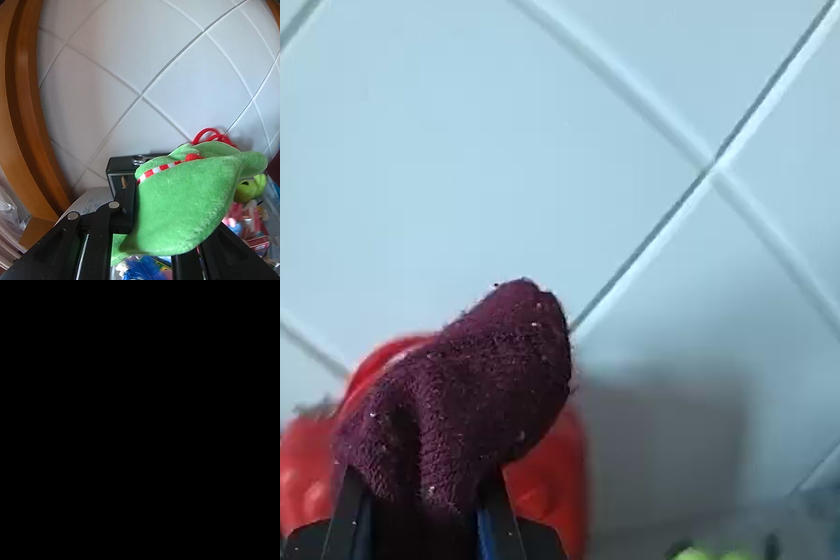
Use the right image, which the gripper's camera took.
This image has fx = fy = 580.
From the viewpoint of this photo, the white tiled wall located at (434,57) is 0.521 meters away.
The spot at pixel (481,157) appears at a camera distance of 0.553 meters.
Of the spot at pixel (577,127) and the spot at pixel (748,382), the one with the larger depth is the spot at pixel (748,382).
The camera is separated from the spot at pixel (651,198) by 0.598 meters.
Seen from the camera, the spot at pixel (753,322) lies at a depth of 0.658 meters.
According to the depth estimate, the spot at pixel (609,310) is 0.616 meters from the camera.
